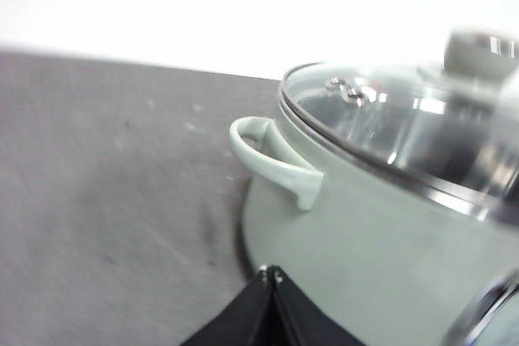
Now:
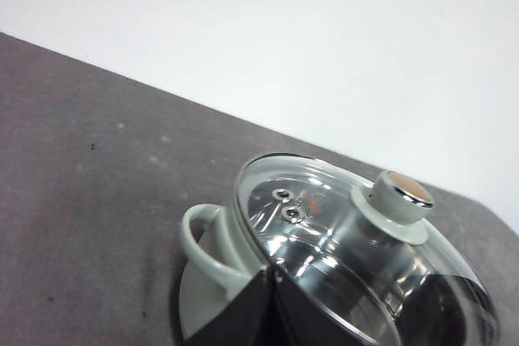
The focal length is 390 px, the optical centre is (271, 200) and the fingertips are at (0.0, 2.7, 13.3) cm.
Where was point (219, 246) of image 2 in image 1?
[278, 152]
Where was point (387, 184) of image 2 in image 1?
[463, 37]
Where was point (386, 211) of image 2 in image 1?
[469, 72]
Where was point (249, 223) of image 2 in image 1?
[306, 115]
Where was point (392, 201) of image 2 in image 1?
[474, 57]
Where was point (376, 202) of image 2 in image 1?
[453, 66]
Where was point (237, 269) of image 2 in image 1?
[306, 168]
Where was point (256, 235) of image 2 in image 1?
[318, 125]
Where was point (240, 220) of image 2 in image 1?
[294, 118]
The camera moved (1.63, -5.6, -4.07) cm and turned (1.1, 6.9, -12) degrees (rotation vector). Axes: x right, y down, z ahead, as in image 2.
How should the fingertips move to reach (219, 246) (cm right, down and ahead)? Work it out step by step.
Same point in image 1: (278, 152)
Lens distortion: small
Without the rotation = (278, 152) rotated by (-1.1, -6.9, 12) degrees = (240, 157)
Disparity in y = 157 − 246 = -89 px
Pixels from centre = 157 − 200 = -43 px
Depth = (focal length × move down − pixels from centre × move ahead) / disparity = (390 × (-5.6) − (-43) × (-4.07)) / (-89) = (-2184 − 175.01) / (-89) = -2359.01 / (-89) = 26.5 cm
Right of the camera = (x − centre x) × depth / focal length = (219 − 271) × 26.5 / 390 = -3.5 cm
Down from the camera = (y − centre y) × depth / focal length = (246 − 200) × 26.5 / 390 = 3.1 cm
From the fingertips = (right, down, depth) − fingertips = (-3.5, 3.1, 26.5) − (0.0, 2.7, 13.3) = (-3.5, 0.4, 13.2) cm
If I closed now, would that point be between the fingertips? no
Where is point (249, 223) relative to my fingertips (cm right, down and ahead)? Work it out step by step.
Same point in image 1: (306, 115)
Lens distortion: small
Without the rotation = (306, 115) rotated by (-1.1, -6.9, 12) degrees = (275, 127)
Disparity in y = 127 − 223 = -96 px
Pixels from centre = 127 − 200 = -73 px
Depth = (focal length × move down − pixels from centre × move ahead) / disparity = (390 × (-5.6) − (-73) × (-4.07)) / (-96) = (-2184 − 297.11) / (-96) = -2481.11 / (-96) = 25.8 cm
Right of the camera = (x − centre x) × depth / focal length = (249 − 271) × 25.8 / 390 = -1.5 cm
Down from the camera = (y − centre y) × depth / focal length = (223 − 200) × 25.8 / 390 = 1.5 cm
From the fingertips = (right, down, depth) − fingertips = (-1.5, 1.5, 25.8) − (0.0, 2.7, 13.3) = (-1.5, -1.2, 12.5) cm
If I closed now, would that point be between the fingertips? no
